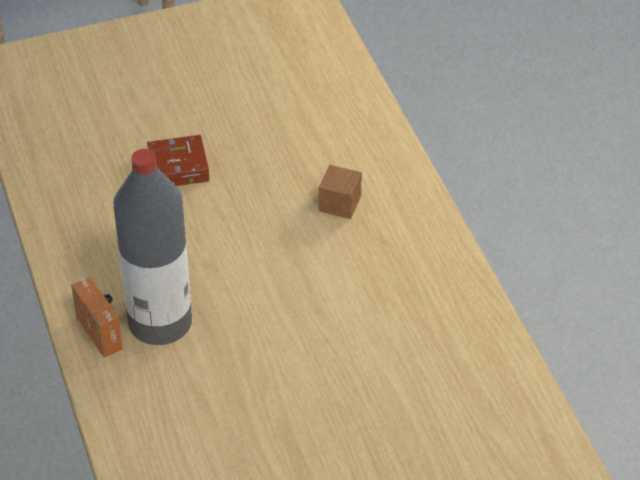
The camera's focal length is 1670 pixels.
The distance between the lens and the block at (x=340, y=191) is 8 feet.
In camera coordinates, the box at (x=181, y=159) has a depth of 8 feet.
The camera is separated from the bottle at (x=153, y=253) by 7 feet.
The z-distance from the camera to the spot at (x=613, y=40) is 13 feet.
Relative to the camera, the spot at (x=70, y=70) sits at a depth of 9 feet.
